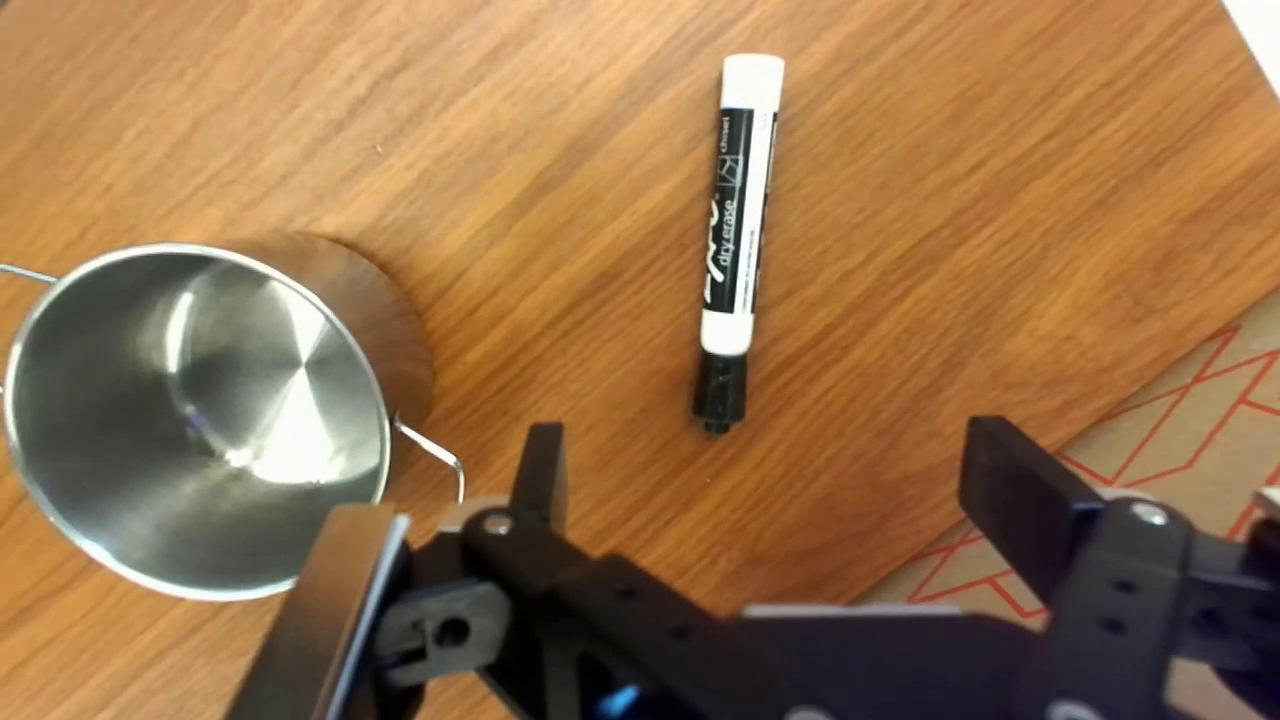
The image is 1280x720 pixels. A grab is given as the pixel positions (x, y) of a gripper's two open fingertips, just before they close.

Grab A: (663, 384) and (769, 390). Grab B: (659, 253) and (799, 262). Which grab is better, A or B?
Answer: B

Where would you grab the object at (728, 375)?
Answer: [[674, 249], [785, 257]]

